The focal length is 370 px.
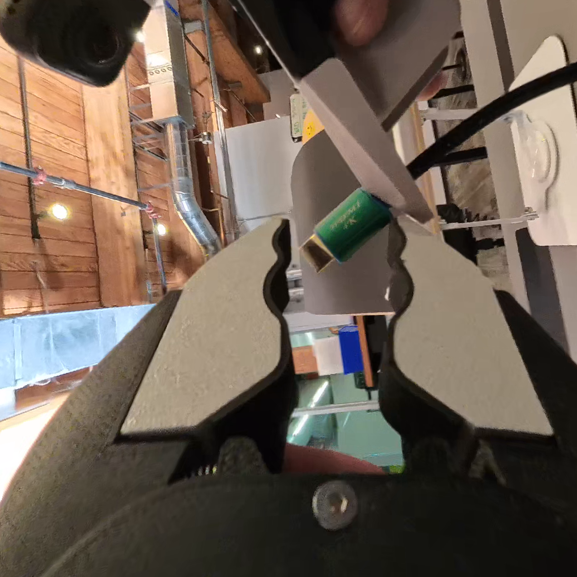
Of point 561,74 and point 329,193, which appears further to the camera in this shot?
point 329,193

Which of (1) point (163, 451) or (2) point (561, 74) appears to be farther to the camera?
(2) point (561, 74)

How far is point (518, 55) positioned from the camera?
1.350ft

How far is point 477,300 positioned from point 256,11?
0.327 ft

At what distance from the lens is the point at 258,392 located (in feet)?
0.233

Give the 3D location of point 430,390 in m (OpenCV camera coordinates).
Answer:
(0.027, 0.018, 0.067)

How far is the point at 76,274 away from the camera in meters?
3.325

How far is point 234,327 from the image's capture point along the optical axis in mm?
85

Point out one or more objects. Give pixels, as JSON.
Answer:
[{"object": "clear hook", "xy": [549, 144]}]

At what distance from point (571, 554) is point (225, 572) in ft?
0.137

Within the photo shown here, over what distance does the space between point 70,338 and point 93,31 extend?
227.7 cm

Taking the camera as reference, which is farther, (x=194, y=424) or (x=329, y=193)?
(x=329, y=193)

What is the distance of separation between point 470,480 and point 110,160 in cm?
395.2

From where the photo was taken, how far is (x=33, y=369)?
1.950 m

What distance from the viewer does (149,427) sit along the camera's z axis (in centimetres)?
6.9

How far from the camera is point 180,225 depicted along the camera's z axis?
183.76 inches

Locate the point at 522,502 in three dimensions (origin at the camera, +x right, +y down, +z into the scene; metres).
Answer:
(0.032, 0.028, 0.048)

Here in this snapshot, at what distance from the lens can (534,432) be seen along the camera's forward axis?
0.059 m
